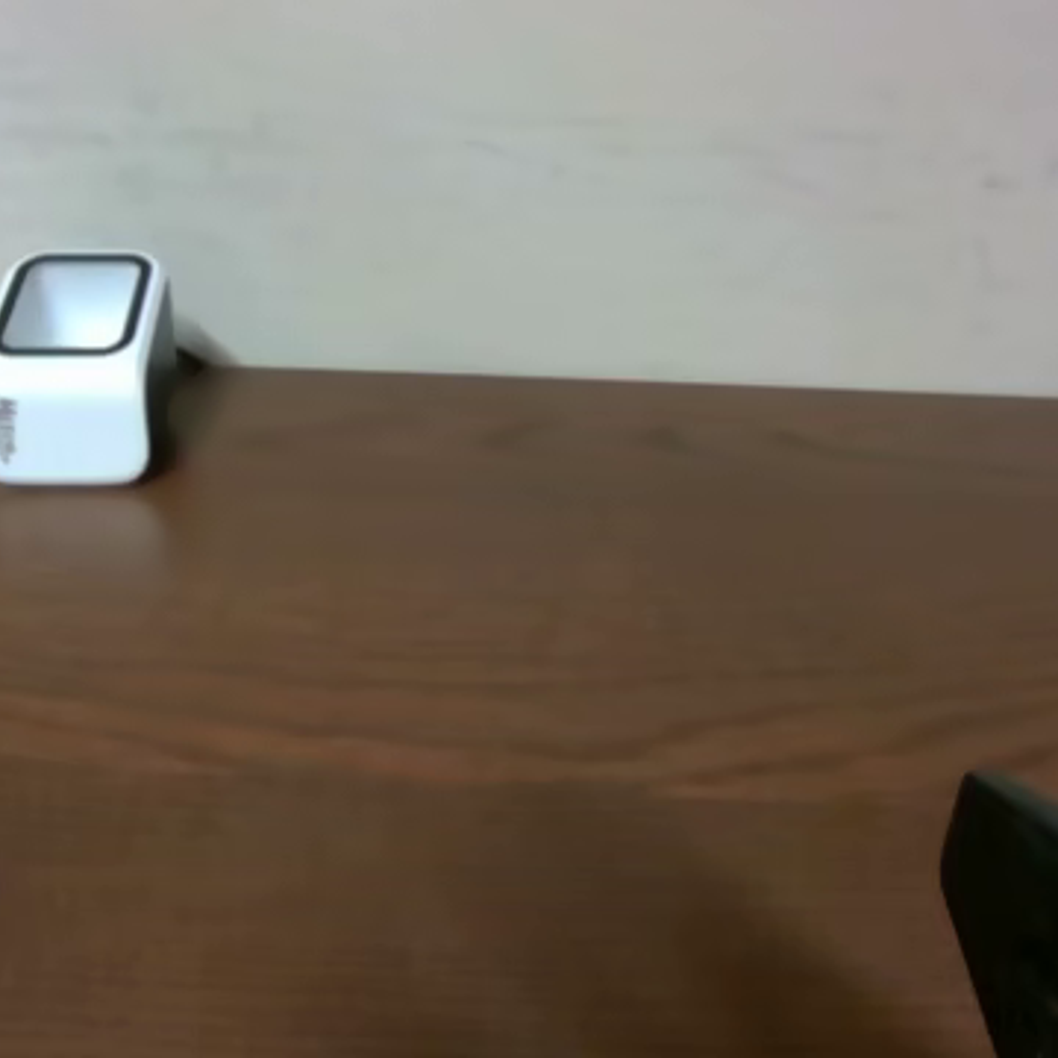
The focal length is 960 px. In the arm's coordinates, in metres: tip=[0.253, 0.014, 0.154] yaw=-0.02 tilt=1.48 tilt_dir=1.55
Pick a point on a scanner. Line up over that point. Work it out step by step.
Scanner: pixel (63, 371)
Spot straight below the gripper: below the image
Offset right in the image ≈ -0.185 m
Offset up in the image ≈ 0.364 m
Image right, in the arm's axes = (cos(yaw), sin(yaw)) = (cos(-0.02), sin(-0.02)) = (1.000, -0.020)
Image up, in the arm's axes = (-sin(yaw), cos(yaw)) = (0.020, 1.000)
Move = offset right × image right + offset up × image up = -0.185 × (1.000, -0.020) + 0.364 × (0.020, 1.000) = (-0.178, 0.368) m
New position = tip + move = (0.253, 0.014) + (-0.178, 0.368) = (0.075, 0.382) m
Length of the move = √((-0.178)² + 0.368²) = 0.409 m
Lined up already (within 0.02 m)? 0.409 ≥ 0.02, so no
